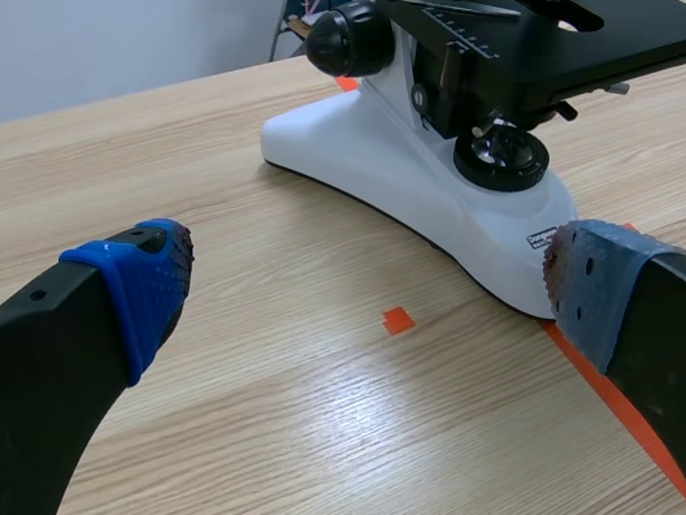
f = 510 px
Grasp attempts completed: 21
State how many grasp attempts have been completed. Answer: 21 grasp attempts have been completed.
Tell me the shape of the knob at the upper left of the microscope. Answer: It is round, like a short, thick cylinder.
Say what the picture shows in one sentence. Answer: The picture shows a gripper's two fingers open in front of a microscope on a wooden table.
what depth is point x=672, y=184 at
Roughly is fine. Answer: 467mm.
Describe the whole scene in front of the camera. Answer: A microscope with a white base and a black stage stands on a light wood-grain tabletop, with pieces of orange-red tape stuck to the surface. Two dark gripper fingers with blue tip coverings reach in from the left and right edges. A plain pale wall is visible behind the table.
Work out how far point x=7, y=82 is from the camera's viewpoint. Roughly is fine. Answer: 1214mm.
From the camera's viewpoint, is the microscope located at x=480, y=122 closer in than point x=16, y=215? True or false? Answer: True.
